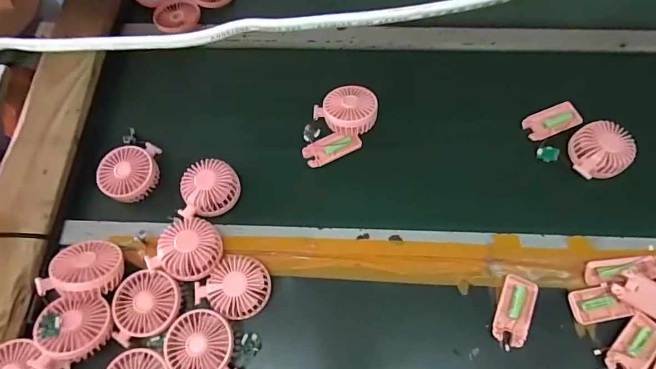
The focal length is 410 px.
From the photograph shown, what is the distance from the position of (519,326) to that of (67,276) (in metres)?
0.628

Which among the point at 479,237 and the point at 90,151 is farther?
the point at 90,151

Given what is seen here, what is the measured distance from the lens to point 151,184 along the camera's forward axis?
26.10 inches

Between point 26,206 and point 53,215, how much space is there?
1.52 inches

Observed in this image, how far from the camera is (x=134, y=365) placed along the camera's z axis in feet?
1.773

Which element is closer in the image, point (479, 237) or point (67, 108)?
point (479, 237)

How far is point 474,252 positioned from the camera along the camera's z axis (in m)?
0.613

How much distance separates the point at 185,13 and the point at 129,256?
1.627 ft

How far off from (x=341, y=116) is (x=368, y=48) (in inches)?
6.93

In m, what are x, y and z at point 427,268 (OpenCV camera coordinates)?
(0.150, 0.127, 0.614)

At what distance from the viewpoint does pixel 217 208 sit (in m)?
0.637

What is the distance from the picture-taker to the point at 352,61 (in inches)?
29.55

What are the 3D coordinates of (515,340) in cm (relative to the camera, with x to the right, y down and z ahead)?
(26.2, 21.8, 56.8)

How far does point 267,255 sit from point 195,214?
0.130 meters

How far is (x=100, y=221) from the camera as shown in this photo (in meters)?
0.662

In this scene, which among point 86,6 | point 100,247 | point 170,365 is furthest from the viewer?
point 86,6

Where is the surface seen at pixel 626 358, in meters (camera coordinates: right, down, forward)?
(0.410, 0.239, 0.558)

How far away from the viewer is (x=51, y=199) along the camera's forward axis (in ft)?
2.079

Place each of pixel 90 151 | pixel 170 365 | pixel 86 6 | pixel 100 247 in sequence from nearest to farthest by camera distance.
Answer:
pixel 170 365, pixel 100 247, pixel 90 151, pixel 86 6

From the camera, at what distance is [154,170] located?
66.4 centimetres

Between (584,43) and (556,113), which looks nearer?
(556,113)

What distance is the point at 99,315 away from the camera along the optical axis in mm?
560

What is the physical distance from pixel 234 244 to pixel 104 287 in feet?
0.607
